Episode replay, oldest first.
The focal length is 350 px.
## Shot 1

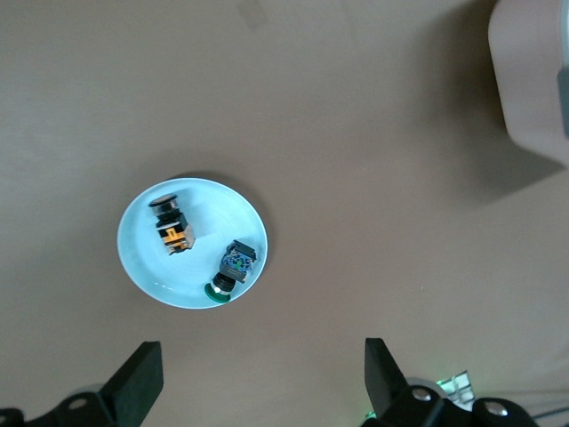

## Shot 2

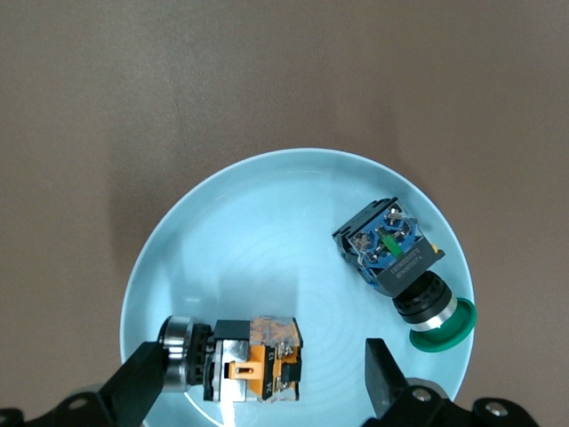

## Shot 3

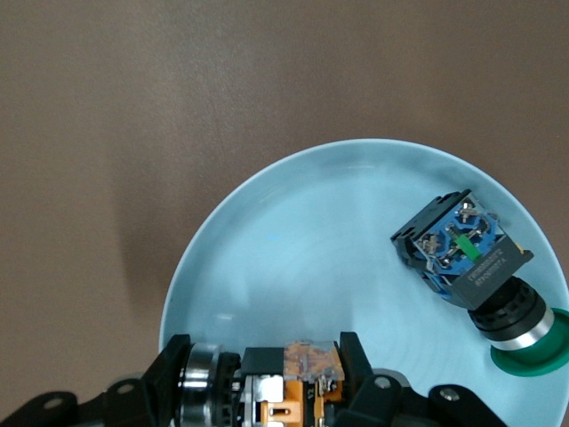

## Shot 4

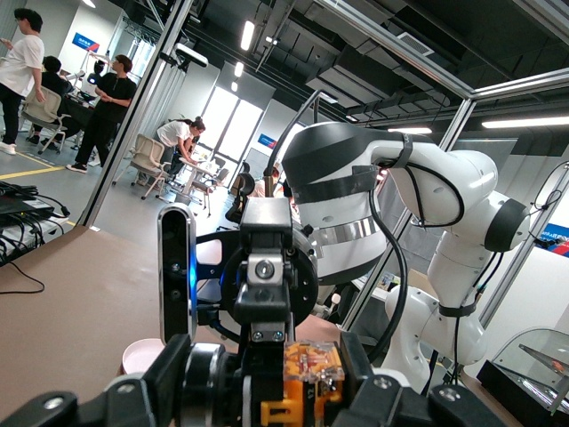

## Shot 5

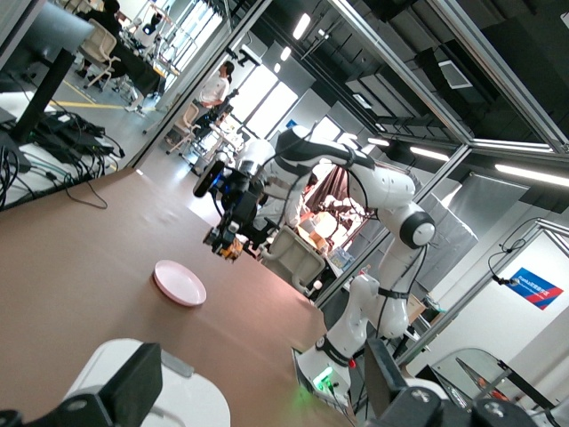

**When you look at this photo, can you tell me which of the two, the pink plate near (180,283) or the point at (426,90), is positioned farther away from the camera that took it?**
It would be the point at (426,90).

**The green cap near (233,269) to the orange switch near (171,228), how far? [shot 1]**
Somewhere around 92 mm.

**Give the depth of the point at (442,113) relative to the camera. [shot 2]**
About 200 mm from the camera.

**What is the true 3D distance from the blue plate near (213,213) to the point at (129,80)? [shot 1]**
About 177 mm, straight-line.

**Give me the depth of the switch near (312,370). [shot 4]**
It's roughly 125 mm from the lens.

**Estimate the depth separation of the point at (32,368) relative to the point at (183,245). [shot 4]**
Estimated 411 mm.

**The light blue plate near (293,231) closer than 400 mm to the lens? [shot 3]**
Yes

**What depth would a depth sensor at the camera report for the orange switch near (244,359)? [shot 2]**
Depth: 153 mm.

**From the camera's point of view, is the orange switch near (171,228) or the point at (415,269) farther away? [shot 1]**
That's the point at (415,269).

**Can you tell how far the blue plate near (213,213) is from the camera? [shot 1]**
Somewhere near 437 mm.

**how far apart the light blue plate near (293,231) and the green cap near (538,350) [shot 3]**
It's about 114 mm.

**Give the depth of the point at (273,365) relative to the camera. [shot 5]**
1099 mm from the camera.

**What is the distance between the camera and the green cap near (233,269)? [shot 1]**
Estimated at 435 mm.

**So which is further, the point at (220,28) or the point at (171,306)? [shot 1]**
It's the point at (171,306).

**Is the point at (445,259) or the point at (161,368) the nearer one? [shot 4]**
The point at (161,368) is closer.

